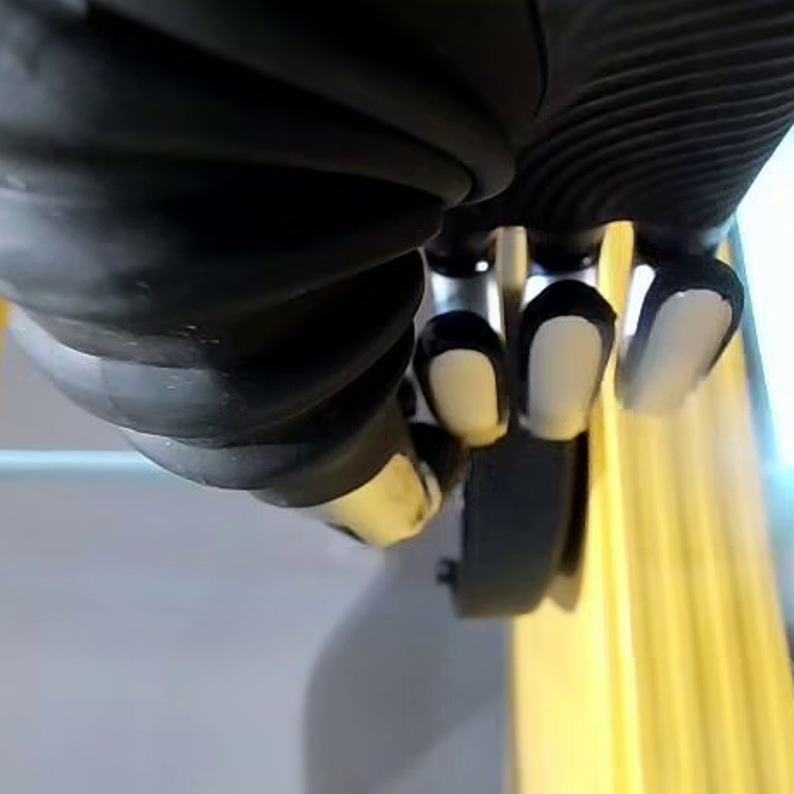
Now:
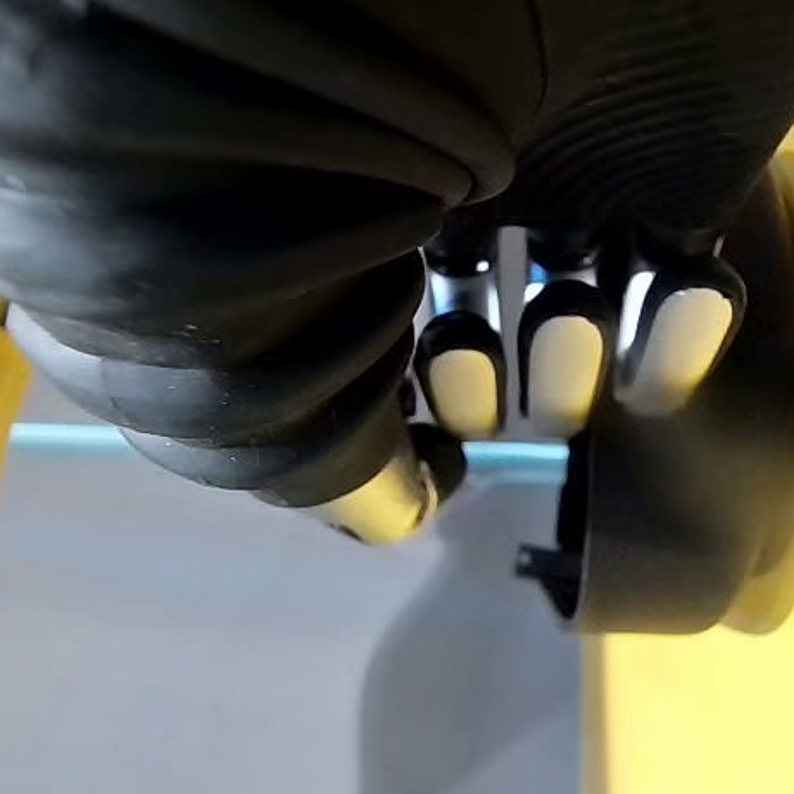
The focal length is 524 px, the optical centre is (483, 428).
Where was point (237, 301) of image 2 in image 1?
on the gripper
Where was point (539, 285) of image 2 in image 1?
on the gripper
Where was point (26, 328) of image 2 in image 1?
on the gripper
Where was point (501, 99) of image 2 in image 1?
on the gripper
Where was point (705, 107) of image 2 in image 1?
on the gripper
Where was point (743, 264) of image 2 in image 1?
hidden
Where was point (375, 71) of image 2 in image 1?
on the gripper
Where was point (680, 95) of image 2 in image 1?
on the gripper
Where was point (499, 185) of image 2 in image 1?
on the gripper
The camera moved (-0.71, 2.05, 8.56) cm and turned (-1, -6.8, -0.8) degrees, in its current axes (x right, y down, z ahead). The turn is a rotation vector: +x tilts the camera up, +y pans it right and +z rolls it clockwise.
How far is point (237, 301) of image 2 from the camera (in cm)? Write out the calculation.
In image 1: it moves with the camera, so can't triangulate
Estimated depth ~ 4.9 cm
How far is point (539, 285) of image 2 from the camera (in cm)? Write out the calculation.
In image 1: it moves with the camera, so can't triangulate
Estimated depth ~ 10.8 cm
